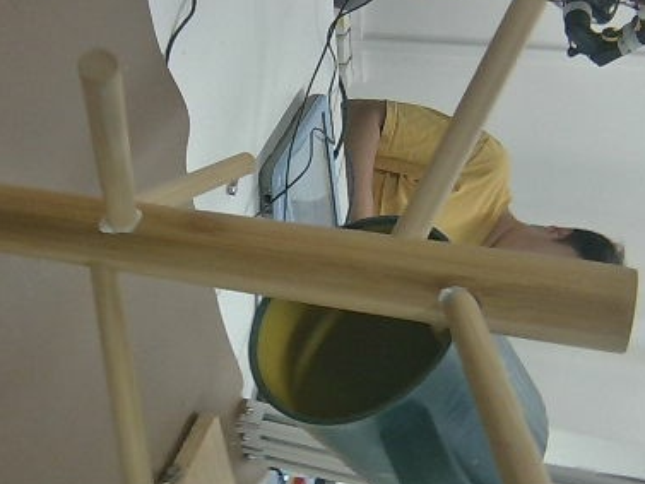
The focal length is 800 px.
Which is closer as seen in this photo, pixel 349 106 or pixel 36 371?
pixel 36 371

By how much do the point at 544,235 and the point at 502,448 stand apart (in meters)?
1.591

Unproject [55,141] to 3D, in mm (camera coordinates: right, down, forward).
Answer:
(-150, -57, 441)

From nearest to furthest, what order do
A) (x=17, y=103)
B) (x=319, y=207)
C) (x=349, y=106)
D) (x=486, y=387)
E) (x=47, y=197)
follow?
(x=486, y=387), (x=47, y=197), (x=17, y=103), (x=319, y=207), (x=349, y=106)

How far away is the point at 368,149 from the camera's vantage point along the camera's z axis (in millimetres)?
1622

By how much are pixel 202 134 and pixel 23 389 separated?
473 mm

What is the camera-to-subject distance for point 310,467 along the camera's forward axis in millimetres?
760

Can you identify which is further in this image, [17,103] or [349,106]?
[349,106]

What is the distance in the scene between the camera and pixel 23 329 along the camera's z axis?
1.402 ft

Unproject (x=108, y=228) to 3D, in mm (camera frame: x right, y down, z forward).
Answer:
(-68, -4, 250)

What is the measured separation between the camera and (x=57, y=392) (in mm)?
468

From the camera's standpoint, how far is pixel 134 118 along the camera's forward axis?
51.8cm

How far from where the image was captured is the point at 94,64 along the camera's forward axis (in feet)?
0.665

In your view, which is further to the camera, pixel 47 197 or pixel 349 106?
pixel 349 106

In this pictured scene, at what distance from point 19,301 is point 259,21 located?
63.6 cm

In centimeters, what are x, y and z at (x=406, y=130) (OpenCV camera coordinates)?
(17.1, -22.8, 165.8)

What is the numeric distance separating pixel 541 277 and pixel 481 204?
4.922 feet

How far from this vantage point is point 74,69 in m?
0.449

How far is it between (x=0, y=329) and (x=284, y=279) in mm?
235

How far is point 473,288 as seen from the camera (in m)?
0.225

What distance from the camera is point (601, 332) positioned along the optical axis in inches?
8.65

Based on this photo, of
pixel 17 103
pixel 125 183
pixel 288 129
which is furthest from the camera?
pixel 288 129

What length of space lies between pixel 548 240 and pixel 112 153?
1563 mm
